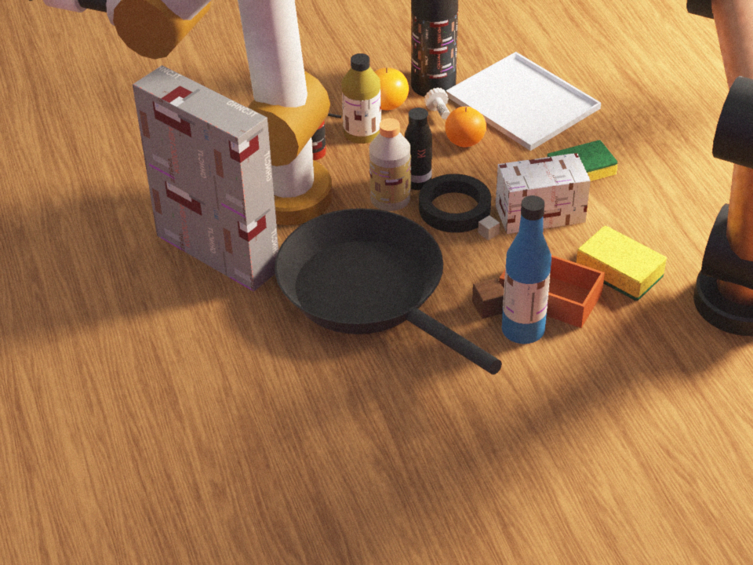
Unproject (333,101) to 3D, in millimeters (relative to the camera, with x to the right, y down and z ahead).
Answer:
(-71, -301, 2396)

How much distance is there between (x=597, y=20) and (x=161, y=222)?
0.911m

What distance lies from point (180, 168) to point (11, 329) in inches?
13.00

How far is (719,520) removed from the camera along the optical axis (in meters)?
1.768

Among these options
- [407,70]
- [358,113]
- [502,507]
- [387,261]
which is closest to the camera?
[502,507]

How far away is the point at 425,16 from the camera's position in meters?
2.291

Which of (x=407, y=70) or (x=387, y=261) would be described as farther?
(x=407, y=70)

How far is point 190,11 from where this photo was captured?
201.5 cm

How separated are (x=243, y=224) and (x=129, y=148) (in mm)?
413

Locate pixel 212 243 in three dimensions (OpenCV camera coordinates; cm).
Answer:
(-23.5, -5.6, 206.9)

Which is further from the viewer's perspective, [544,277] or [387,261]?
[387,261]

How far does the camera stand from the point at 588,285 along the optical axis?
2.053 m

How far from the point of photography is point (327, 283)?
207.6 centimetres

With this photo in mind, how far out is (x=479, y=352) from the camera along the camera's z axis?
1.882 m

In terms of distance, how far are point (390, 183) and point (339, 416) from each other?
1.378ft

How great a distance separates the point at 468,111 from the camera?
2273 millimetres

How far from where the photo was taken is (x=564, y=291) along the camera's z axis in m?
2.058
